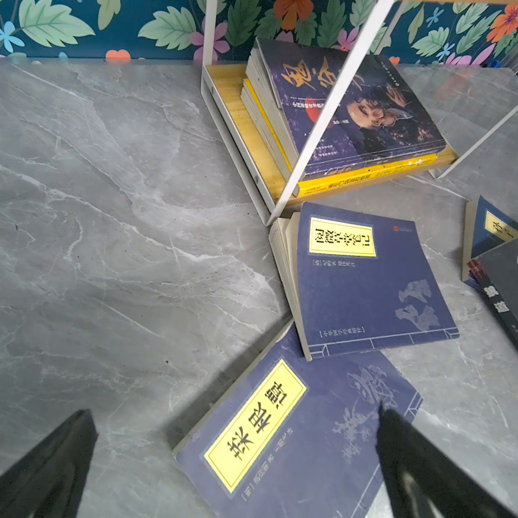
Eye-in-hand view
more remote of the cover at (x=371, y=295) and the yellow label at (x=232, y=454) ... the cover
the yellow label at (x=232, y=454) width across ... 3.1 centimeters
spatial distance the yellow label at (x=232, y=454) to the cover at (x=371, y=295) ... 18.3 centimeters
